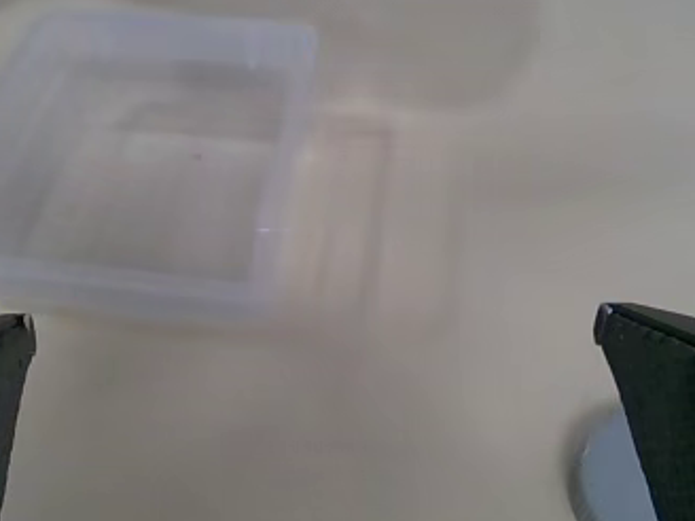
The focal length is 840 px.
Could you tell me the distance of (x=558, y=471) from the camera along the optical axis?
0.215 m

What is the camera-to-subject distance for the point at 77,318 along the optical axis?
0.815 feet

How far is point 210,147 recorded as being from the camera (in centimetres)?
30.8

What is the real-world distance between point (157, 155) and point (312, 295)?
0.087m

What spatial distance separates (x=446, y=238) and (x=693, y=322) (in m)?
0.190

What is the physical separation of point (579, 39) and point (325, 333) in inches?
7.49

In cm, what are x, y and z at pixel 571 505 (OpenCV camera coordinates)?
(5.2, 5.8, 20.5)

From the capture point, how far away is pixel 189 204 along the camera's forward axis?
0.941ft

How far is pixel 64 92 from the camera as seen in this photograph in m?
0.324

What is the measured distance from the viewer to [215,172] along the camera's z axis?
29.9 centimetres

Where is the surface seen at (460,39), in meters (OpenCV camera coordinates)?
(0.047, -0.094, 0.360)

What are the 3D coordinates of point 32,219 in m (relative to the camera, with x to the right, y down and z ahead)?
(-0.107, -0.014, 0.277)

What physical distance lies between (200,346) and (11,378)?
15.1 centimetres

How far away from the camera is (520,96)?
1.100ft

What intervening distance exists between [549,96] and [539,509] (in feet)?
0.602

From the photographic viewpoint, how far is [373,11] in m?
0.372

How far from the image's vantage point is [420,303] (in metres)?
0.262

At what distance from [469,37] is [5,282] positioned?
21.5cm
